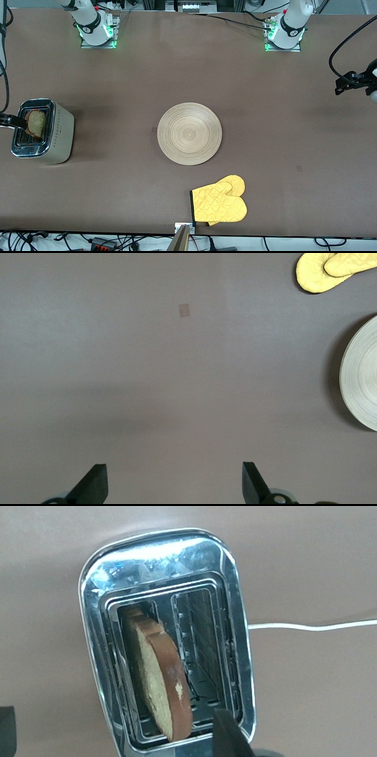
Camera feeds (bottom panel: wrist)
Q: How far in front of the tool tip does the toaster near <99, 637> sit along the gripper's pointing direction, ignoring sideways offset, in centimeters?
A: 15.3 cm.
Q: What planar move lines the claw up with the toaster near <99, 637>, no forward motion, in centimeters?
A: Left: 2.6 cm / up: 0.2 cm.
